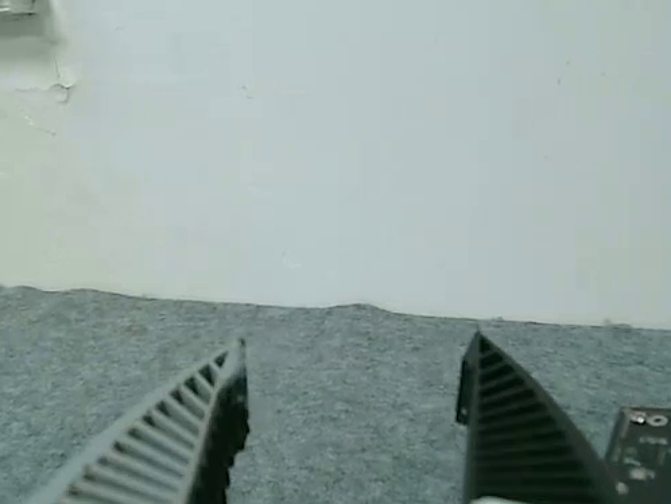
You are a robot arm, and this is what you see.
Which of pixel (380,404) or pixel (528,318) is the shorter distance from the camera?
pixel (380,404)
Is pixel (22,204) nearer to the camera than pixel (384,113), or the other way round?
pixel (384,113)
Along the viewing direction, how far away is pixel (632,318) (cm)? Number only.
45.0
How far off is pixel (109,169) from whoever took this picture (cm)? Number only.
47.3
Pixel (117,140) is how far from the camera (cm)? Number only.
46.1
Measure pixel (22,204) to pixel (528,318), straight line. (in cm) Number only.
41.9
